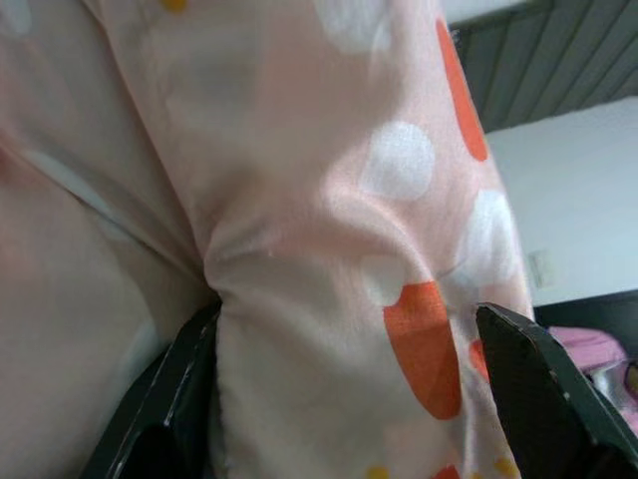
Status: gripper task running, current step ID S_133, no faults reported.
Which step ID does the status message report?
The status message reports step ID S_133.
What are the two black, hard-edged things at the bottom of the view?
The gripper's fingers.
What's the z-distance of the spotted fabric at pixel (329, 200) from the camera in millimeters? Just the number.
90
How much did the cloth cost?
Can't tell from the photo.
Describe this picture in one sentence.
A close-up of pale pink fabric with white, orange and yellow spots between two black gripper fingers, with a white wall and a grey ridged panel behind.
